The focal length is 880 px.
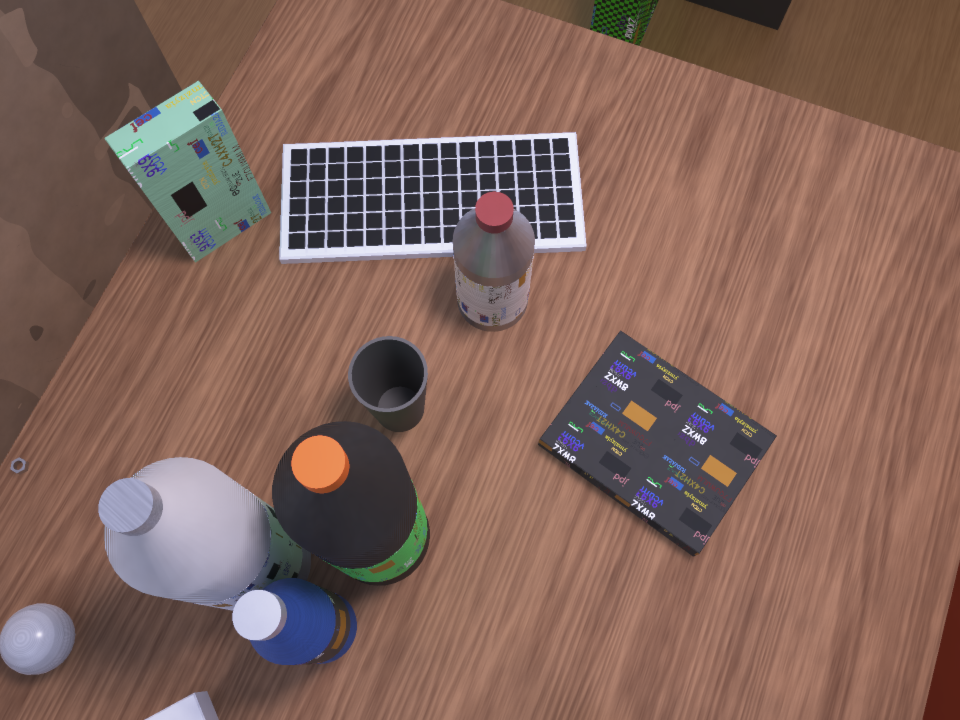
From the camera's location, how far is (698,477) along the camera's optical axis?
2.550 feet

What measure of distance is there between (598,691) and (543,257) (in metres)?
0.405

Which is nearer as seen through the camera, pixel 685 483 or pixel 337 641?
pixel 337 641

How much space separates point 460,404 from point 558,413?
9.4 cm

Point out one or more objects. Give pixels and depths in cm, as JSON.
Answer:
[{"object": "ball", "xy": [37, 639], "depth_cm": 70.9}, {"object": "box", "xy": [657, 442], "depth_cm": 78.8}]

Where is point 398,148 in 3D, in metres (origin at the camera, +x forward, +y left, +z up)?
(0.895, 0.083, 0.215)

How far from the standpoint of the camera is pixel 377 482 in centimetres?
53.7

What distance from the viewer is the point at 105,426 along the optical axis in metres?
0.821

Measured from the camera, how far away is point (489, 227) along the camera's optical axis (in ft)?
2.252

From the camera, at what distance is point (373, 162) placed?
890mm

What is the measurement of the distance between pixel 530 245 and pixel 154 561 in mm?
382

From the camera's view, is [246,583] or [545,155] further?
[545,155]

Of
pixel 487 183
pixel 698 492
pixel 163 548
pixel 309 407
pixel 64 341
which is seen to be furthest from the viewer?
pixel 64 341

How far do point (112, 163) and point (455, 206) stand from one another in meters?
0.788

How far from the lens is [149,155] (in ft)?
2.330

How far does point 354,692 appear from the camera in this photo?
2.444 feet

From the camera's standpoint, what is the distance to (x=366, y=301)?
859 millimetres

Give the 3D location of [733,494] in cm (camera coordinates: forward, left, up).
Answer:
(77.2, -22.2, -11.8)
